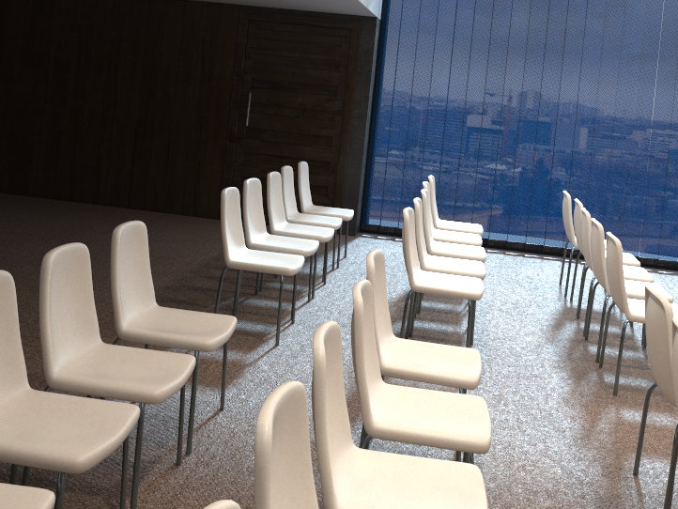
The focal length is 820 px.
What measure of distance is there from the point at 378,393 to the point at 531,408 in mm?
1640

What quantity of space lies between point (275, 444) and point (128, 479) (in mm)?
1686

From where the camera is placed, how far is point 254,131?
368 inches

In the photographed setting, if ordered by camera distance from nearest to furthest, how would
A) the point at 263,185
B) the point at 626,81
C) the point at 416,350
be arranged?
1. the point at 416,350
2. the point at 626,81
3. the point at 263,185

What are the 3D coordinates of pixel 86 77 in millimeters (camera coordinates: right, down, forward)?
(-2936, -2039, 9490)

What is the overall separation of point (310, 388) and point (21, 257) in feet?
11.0

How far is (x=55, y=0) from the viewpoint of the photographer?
9.39 m

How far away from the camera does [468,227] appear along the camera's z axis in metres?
7.72

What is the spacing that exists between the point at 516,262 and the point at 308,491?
22.4 ft

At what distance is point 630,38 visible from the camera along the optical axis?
8.65 meters

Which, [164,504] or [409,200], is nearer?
[164,504]

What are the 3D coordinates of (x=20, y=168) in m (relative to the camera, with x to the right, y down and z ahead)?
(-3.74, -1.01, 9.82)

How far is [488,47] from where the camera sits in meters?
8.94

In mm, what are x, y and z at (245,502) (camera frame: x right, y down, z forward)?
(-353, 928, 3431)

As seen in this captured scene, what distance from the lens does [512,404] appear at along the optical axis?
4.71m

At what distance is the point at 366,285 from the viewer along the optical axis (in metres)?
3.25

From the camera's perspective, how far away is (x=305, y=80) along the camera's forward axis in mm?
9116

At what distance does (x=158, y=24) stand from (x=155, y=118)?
108cm

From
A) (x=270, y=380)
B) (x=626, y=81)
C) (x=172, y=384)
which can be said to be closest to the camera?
(x=172, y=384)

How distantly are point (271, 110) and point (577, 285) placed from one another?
3.83 metres

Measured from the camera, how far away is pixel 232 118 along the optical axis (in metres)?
9.31

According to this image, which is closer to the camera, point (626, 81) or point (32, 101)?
point (626, 81)

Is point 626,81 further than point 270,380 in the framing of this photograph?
Yes
